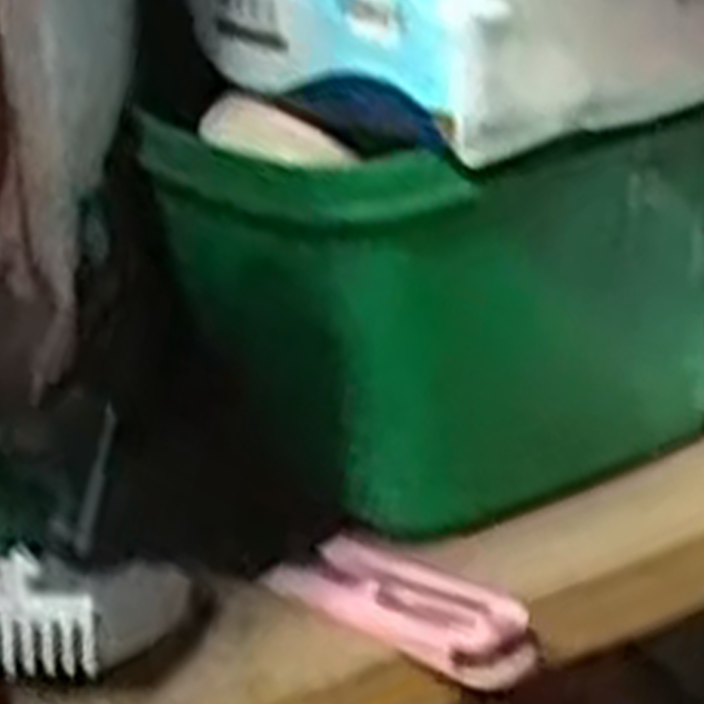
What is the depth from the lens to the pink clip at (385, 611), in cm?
41.9
